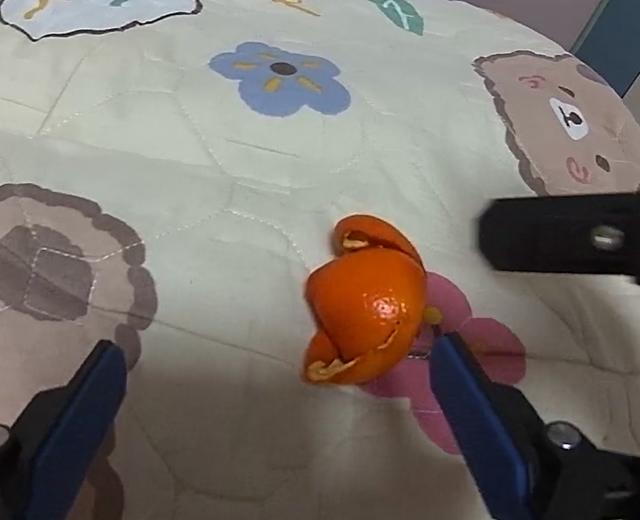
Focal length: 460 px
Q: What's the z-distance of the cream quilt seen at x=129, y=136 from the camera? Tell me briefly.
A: Somewhere near 0.196 m.
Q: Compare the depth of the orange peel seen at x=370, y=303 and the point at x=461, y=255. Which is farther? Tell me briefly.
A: Probably the point at x=461, y=255.
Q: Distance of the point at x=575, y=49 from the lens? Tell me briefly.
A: The camera is 1.379 m from the point at x=575, y=49.
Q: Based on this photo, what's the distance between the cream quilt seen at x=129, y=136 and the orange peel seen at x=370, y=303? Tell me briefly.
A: ~0.136 m
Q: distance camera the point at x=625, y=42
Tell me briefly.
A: 1.110 m, roughly.
